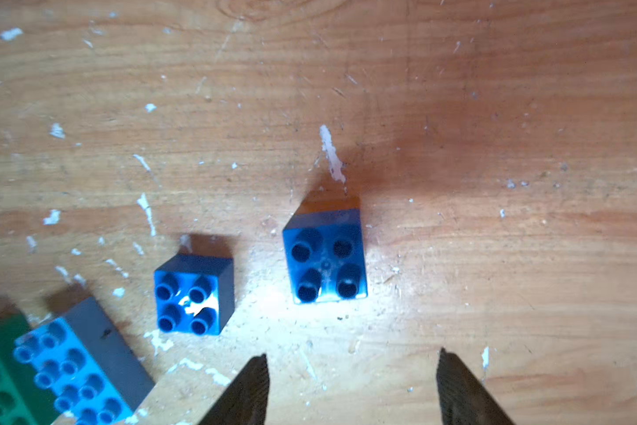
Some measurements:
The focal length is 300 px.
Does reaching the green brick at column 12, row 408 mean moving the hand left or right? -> It's left for the green brick at column 12, row 408.
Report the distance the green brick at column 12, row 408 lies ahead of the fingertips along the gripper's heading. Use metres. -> Around 0.035 m to go.
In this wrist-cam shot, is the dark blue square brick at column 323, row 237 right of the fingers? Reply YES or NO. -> NO
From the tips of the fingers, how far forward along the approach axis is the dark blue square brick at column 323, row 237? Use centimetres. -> Close to 3.7 cm.
